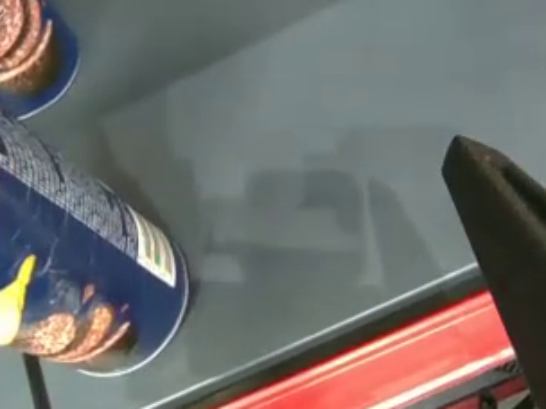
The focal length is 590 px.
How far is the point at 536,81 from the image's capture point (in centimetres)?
25.7

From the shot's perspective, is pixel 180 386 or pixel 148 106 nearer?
pixel 180 386

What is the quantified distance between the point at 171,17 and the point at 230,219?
0.389 feet

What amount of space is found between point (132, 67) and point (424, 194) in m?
0.151

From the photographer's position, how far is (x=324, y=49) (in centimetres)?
27.6

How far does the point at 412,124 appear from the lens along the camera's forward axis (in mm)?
255

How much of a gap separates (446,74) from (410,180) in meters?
0.052

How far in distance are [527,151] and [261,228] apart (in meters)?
0.107

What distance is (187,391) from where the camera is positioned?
22.2cm

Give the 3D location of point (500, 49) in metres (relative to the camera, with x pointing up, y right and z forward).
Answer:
(0.066, 0.094, 0.264)

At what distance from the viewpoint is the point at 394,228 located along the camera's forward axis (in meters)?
0.239

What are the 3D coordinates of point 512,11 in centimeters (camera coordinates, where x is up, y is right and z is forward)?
(8.4, 10.2, 27.1)

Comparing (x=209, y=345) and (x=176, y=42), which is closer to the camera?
(x=209, y=345)

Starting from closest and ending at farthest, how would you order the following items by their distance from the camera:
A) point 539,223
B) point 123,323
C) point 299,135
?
1. point 539,223
2. point 123,323
3. point 299,135

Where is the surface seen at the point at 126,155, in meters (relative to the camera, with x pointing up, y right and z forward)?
(0.023, -0.069, 0.266)

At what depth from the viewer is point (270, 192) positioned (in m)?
0.251

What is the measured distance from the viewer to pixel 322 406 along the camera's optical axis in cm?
22.9

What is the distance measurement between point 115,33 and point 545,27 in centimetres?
19.9

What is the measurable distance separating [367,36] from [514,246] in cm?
18.8

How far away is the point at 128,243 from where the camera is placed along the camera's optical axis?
0.191 meters

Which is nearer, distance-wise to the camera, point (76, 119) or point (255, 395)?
point (255, 395)

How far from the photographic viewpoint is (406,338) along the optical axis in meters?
0.224

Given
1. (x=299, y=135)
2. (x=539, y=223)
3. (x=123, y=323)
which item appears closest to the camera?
(x=539, y=223)
